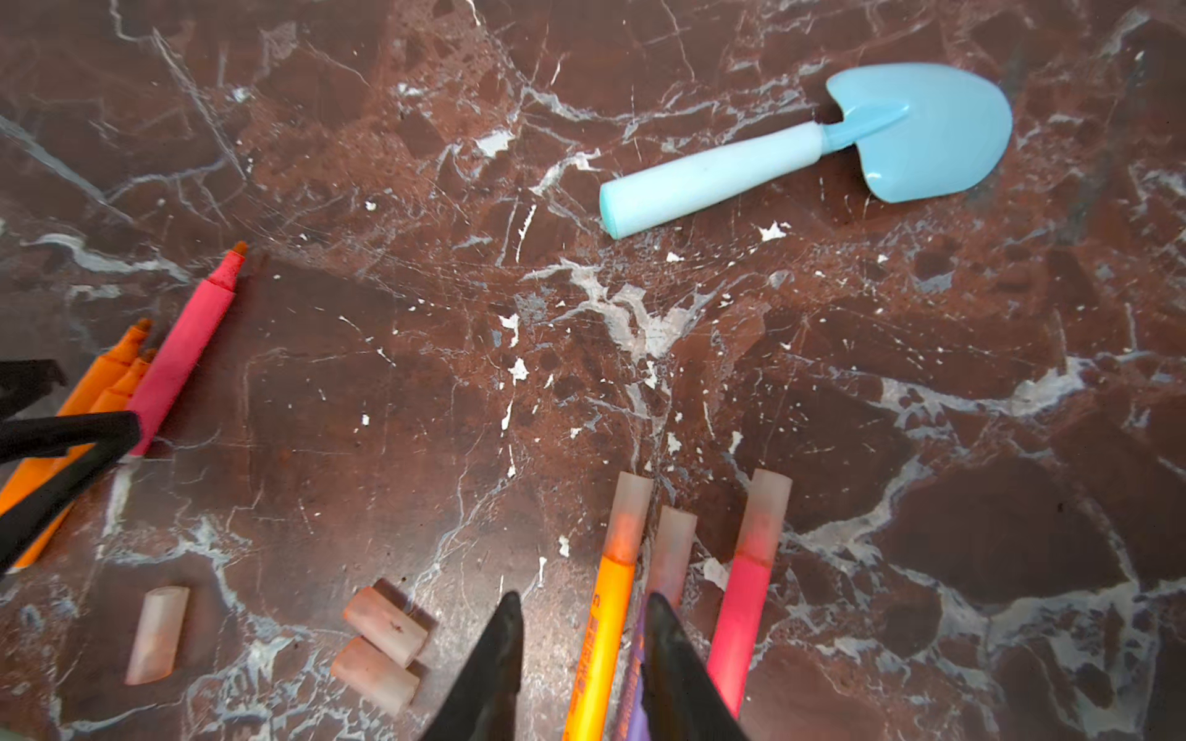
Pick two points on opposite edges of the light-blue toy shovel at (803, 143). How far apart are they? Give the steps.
Actual size ≈ 16.3 cm
Edges: (672, 161), (1011, 117)
Size in pixels = √((1011 - 672)² + (161 - 117)²) = 342 px
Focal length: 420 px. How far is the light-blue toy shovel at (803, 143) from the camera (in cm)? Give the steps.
Distance from the camera = focal length × actual size / size in pixels = 420 × 16.3 / 342 = 20.0 cm
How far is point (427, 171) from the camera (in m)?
0.238
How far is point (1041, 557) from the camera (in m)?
0.172
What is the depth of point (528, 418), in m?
0.206
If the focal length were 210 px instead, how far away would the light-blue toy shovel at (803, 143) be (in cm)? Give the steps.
Distance from the camera = focal length × actual size / size in pixels = 210 × 16.3 / 342 = 10.0 cm
